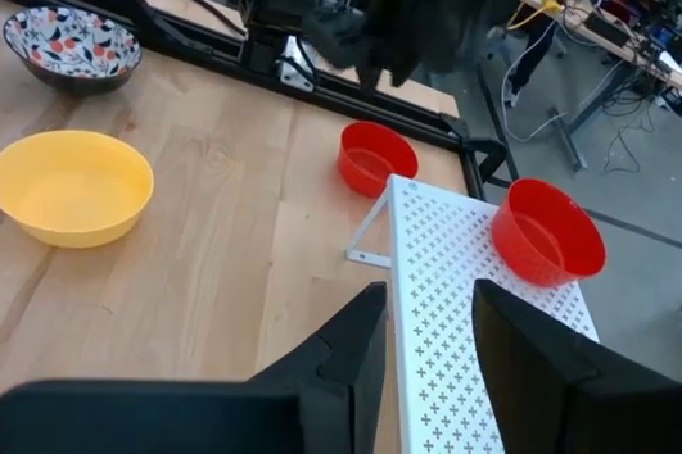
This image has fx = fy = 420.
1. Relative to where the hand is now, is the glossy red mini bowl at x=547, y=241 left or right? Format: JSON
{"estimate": "right"}
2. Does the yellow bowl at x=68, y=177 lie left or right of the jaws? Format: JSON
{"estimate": "left"}
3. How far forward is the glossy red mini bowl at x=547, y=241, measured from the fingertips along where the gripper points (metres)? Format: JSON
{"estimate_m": 0.327}
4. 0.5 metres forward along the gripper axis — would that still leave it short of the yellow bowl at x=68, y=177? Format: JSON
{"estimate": false}
